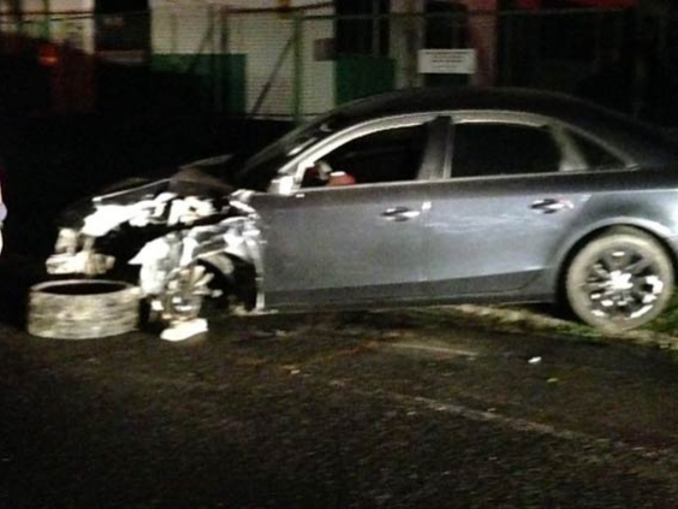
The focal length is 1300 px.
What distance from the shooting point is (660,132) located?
8.42 meters

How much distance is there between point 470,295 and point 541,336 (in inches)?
21.1

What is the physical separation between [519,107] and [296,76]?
7.57 metres

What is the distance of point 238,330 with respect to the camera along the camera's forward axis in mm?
8377

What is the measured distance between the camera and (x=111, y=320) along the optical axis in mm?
8113

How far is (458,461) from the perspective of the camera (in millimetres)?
5813

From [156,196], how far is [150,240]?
0.96 ft

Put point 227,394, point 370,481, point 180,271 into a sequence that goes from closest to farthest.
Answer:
point 370,481 < point 227,394 < point 180,271

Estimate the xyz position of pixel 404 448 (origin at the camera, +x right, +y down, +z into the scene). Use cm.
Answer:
(30, 89, 599)

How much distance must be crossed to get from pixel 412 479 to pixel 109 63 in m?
15.3

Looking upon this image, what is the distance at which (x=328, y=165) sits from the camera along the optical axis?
822cm

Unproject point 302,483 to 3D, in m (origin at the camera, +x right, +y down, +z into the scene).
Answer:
(-0.16, 0.97, 5.54)

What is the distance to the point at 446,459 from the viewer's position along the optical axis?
5846 millimetres

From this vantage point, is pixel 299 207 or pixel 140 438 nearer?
pixel 140 438

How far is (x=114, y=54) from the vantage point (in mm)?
19991

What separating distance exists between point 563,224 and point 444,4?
11.5 metres

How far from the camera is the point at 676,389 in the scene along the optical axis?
7.05m

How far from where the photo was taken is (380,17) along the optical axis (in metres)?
14.2

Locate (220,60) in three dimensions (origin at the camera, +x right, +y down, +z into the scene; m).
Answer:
(-1.58, -2.58, 17.37)

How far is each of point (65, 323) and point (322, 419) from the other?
2.33 meters

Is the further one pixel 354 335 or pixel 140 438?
pixel 354 335

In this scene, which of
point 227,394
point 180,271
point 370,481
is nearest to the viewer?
point 370,481

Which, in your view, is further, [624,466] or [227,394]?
[227,394]
